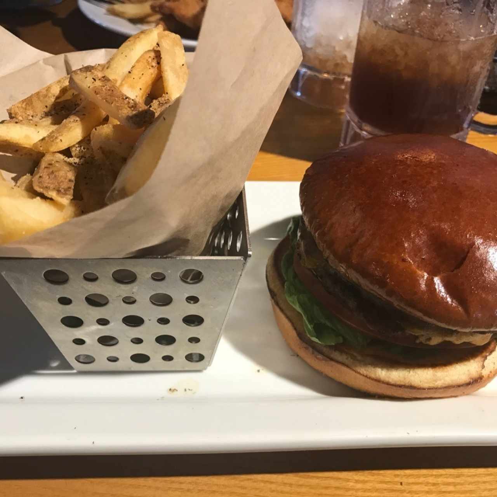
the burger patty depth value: 364 millimeters
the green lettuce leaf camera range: 379 millimeters
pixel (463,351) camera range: 369 millimeters
